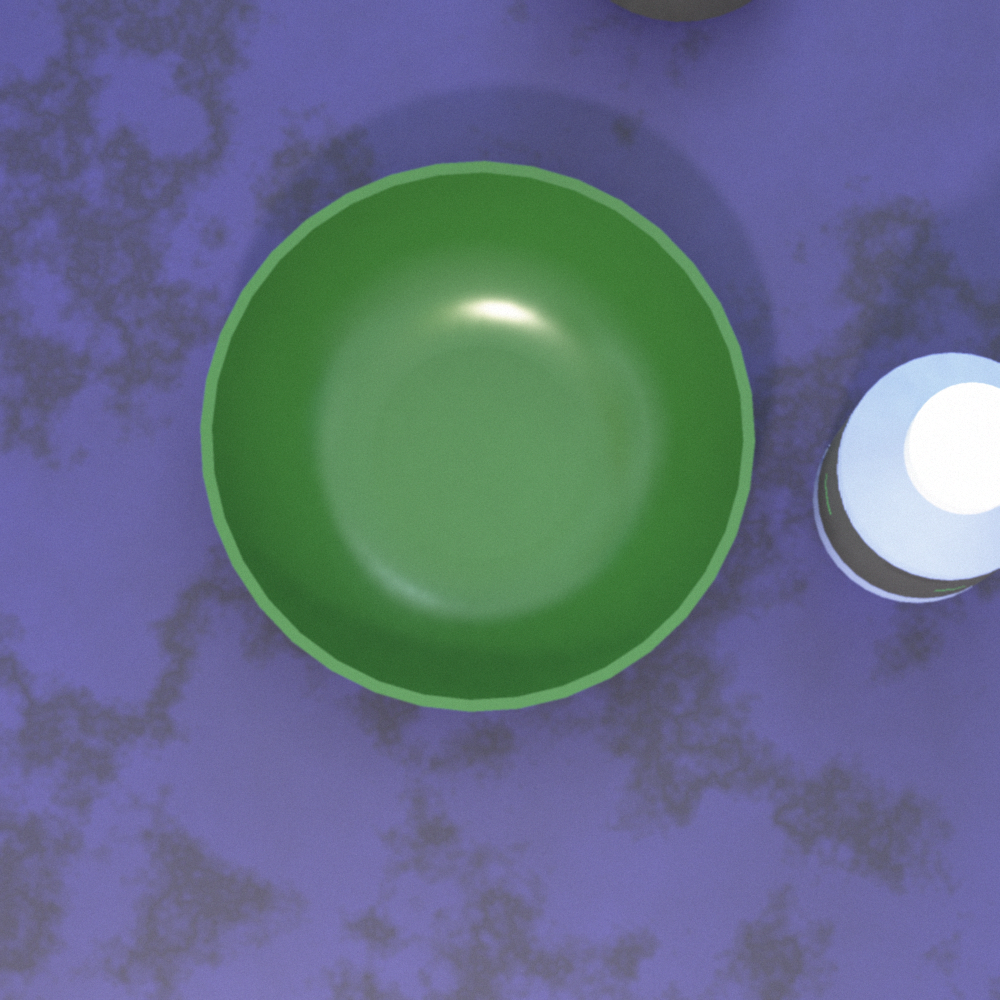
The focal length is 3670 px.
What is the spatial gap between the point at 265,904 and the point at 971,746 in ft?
0.64

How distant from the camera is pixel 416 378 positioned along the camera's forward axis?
3.261 ft

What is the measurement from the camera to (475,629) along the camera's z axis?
0.98 m

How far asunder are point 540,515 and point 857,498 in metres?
0.12

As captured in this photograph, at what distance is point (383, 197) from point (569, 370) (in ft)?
0.24

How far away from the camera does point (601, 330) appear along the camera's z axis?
3.245 feet

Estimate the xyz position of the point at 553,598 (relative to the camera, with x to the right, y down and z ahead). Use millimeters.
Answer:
(14, 26, 983)

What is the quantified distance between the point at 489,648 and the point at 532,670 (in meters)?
0.02

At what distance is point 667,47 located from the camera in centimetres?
100.8

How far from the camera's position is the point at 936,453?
872 millimetres

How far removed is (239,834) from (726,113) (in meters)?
0.24

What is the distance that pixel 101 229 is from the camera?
1002 millimetres

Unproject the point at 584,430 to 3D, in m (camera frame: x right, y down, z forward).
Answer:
(0.023, -0.019, 0.992)

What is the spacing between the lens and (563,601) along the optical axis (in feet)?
3.22

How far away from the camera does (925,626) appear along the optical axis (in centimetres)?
99.1

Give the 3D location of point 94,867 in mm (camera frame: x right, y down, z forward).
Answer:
(-109, 99, 984)

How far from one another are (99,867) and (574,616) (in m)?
0.14

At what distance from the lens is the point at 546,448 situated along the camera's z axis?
0.99 meters
